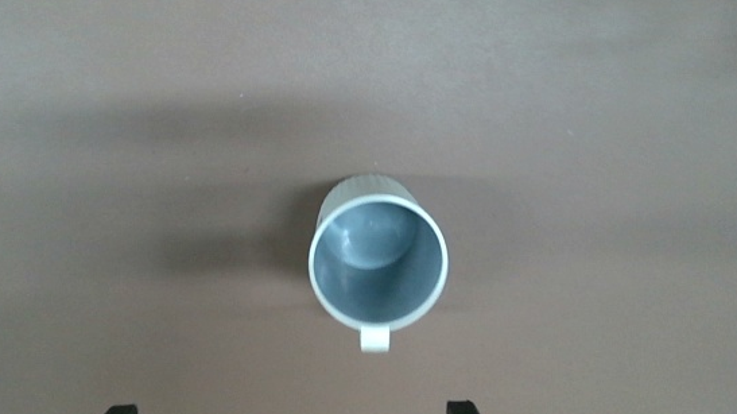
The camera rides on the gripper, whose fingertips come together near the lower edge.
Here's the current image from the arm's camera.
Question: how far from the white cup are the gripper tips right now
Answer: about 24.0 centimetres

